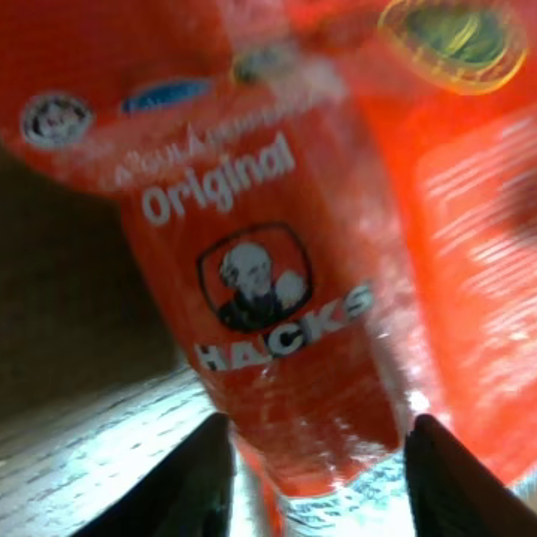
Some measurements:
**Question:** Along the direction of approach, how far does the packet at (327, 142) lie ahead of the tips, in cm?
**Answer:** 0.9 cm

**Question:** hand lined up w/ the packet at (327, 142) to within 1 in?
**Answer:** No

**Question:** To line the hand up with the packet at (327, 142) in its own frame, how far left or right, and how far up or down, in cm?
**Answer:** Right 0.3 cm and up 5.6 cm

